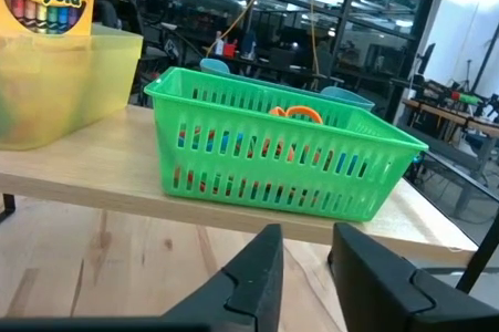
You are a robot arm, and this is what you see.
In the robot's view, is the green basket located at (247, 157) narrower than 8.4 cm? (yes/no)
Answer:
No
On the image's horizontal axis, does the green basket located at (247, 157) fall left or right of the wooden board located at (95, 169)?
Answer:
Right
